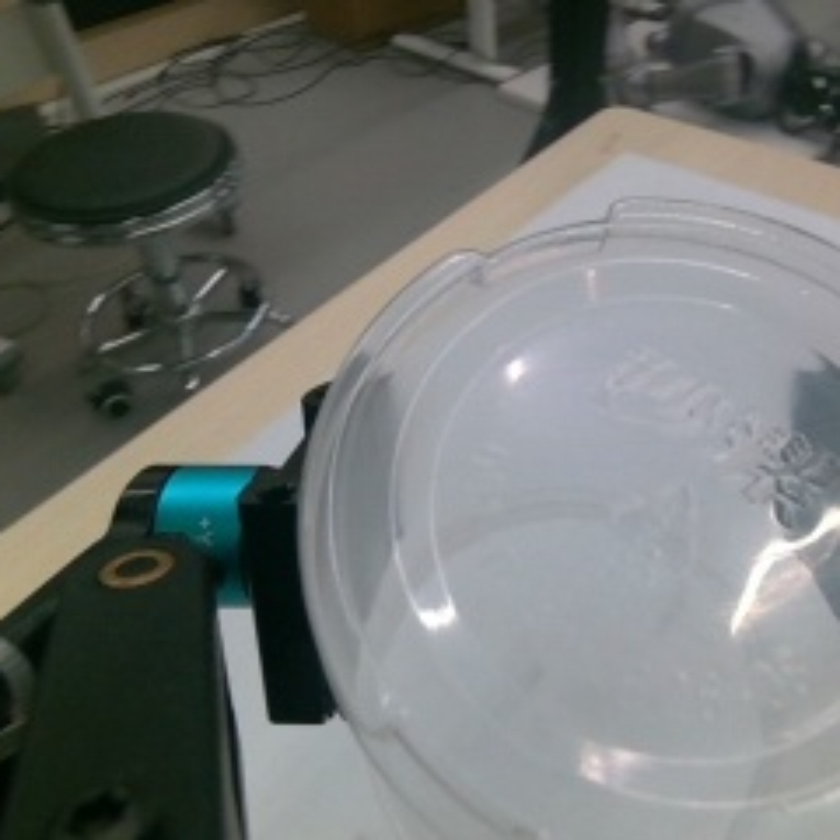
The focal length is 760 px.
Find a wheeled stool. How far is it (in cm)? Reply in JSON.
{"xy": [124, 180], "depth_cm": 104.3}
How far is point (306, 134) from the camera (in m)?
2.077
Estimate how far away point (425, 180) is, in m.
1.917
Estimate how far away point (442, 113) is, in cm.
217.7
